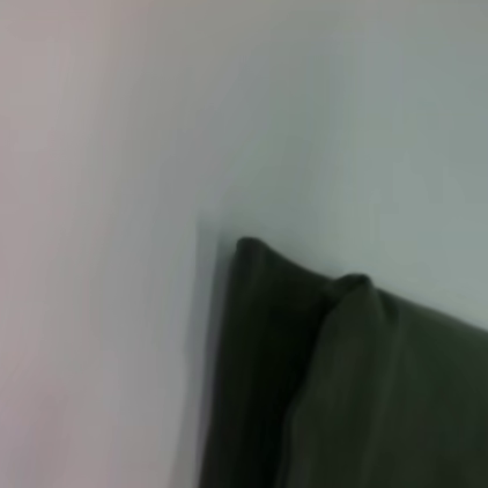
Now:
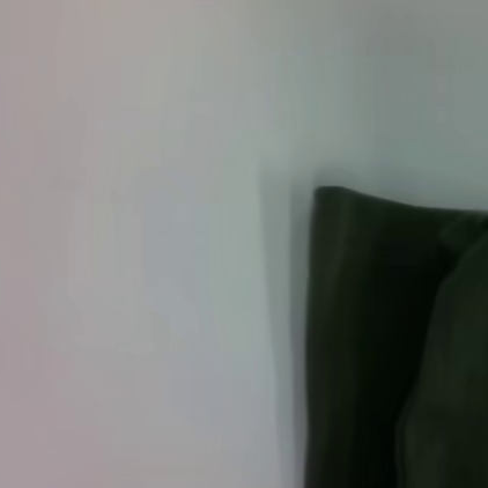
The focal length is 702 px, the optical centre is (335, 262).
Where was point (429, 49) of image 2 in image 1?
[325, 163]
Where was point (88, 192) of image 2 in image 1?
[79, 208]
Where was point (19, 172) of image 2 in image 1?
[32, 183]
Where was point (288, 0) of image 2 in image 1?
[234, 108]
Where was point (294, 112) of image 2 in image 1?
[229, 185]
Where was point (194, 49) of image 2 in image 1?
[166, 126]
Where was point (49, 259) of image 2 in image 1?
[44, 249]
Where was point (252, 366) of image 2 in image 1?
[177, 362]
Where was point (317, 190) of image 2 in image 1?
[240, 239]
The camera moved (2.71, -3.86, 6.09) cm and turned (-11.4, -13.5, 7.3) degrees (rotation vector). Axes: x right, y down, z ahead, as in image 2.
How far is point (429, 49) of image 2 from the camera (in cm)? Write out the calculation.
Same point in image 1: (325, 163)
Lens distortion: small
Without the rotation = (325, 163) rotated by (11.4, 13.5, -7.3) degrees = (474, 1)
Shift in y = 1 − 49 = -48 px
Pixels from centre = 1 − 262 = -261 px
Depth = (focal length × move down − pixels from centre × move ahead) / shift = (702 × (-3.86) − (-261) × 6.09) / (-48) = (-2709.72 − (-1589.49)) / (-48) = -1120.23 / (-48) = 23.3 cm
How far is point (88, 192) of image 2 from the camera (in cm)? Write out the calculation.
Same point in image 1: (79, 208)
Lens distortion: small
Without the rotation = (79, 208) rotated by (11.4, 13.5, -7.3) degrees = (236, 93)
Shift in x = 236 − 88 = 148 px
Pixels from centre = 236 − 335 = -99 px
Depth = (focal length × move right − pixels from centre × move ahead) / shift = (702 × 2.71 − (-99) × 6.09) / 148 = (1902.42 − (-602.91)) / 148 = 2505.33 / 148 = 16.9 cm
